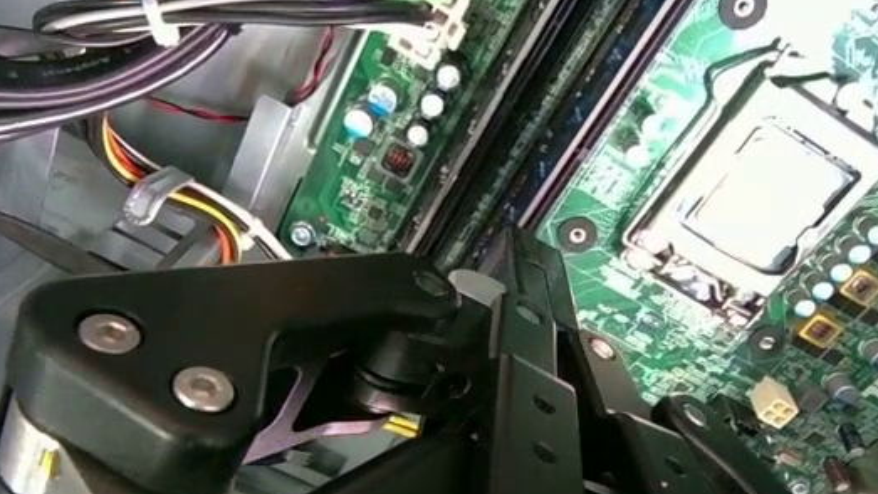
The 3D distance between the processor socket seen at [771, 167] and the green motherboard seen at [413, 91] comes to 4.0 in.
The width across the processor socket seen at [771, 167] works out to 2.6 in.
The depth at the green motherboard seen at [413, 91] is 7.0 in.
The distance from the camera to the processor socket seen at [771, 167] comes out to 7.2 in.
